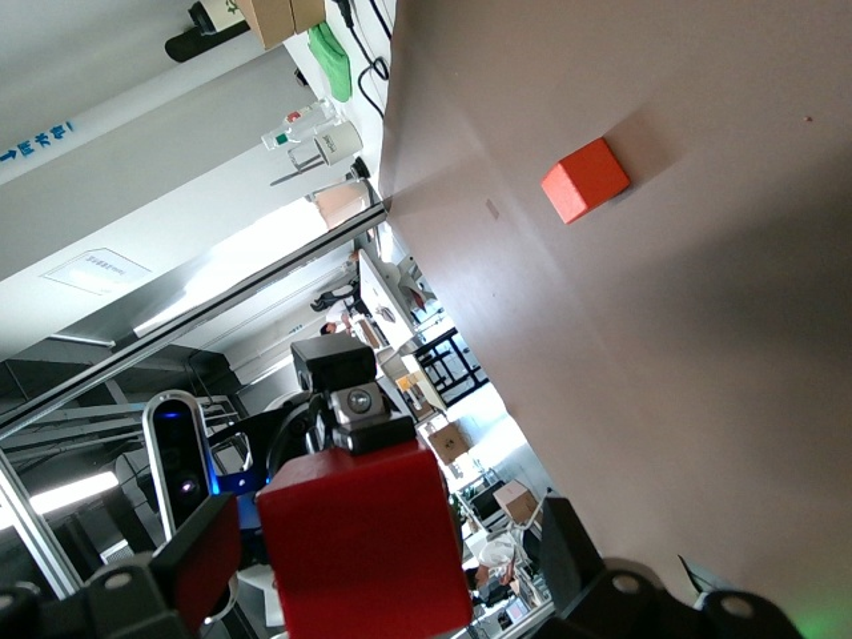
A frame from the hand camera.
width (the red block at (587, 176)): 7 centimeters
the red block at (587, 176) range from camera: 44 centimeters
